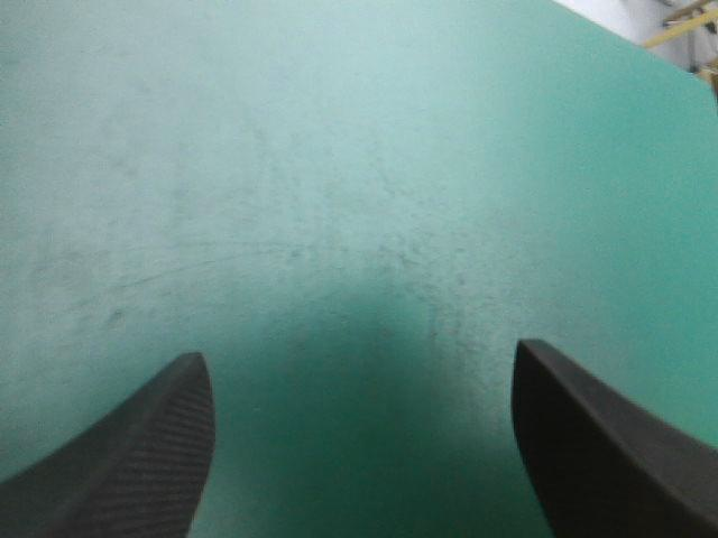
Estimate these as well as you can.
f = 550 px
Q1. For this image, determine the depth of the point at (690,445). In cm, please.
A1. 7.7

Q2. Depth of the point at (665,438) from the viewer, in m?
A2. 0.079

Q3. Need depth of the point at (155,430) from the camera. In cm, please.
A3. 9.0

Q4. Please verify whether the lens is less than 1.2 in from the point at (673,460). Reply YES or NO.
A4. NO

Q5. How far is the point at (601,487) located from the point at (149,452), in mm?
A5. 68

